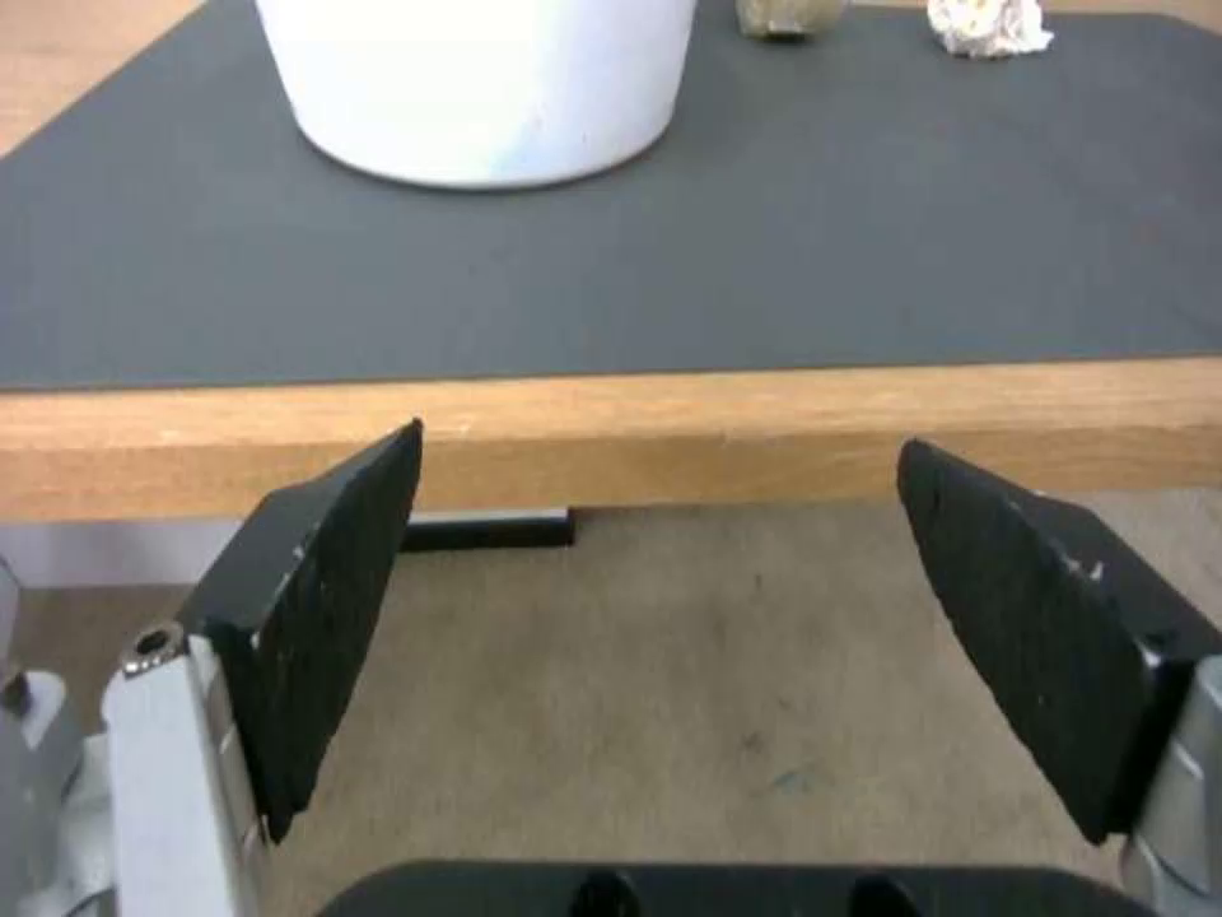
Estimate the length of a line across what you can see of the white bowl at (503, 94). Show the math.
True size ≈ 16.8 cm
Endpoints: (287, 94), (676, 94)
Size in the image = 676 − 287 = 389 px
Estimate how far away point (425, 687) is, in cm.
94.9
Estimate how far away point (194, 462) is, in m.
0.166
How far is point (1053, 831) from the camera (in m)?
0.822
